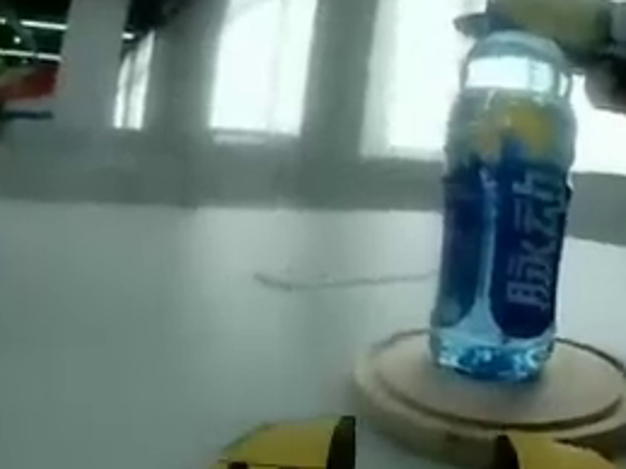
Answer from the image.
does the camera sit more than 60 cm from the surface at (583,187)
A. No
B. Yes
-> B
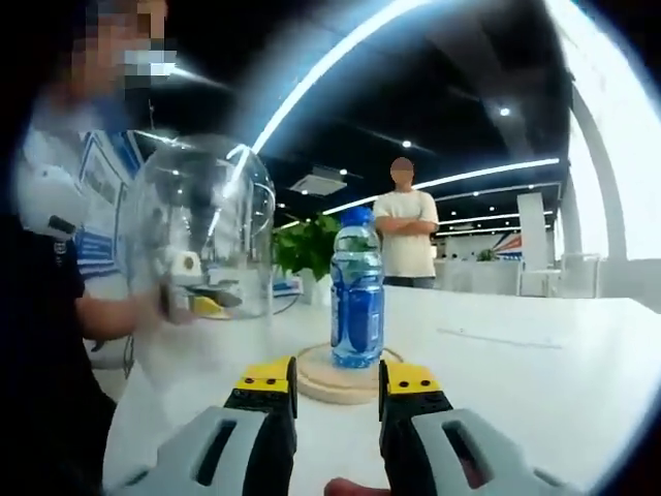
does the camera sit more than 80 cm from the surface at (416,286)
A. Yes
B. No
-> A
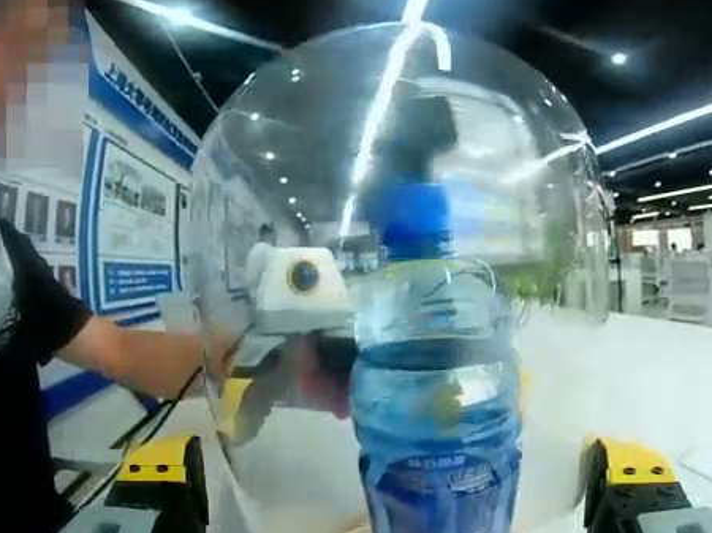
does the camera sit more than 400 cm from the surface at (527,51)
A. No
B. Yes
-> A
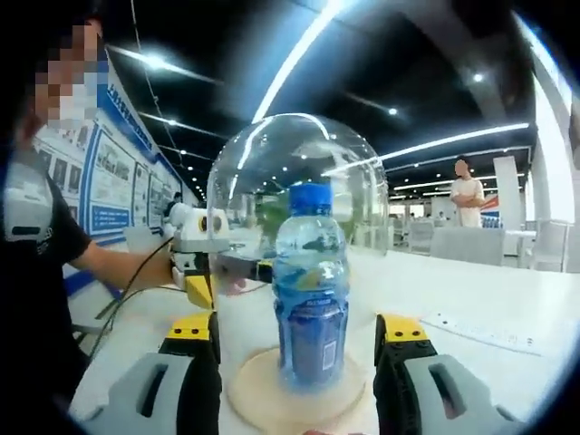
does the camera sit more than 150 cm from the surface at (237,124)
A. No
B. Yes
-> B
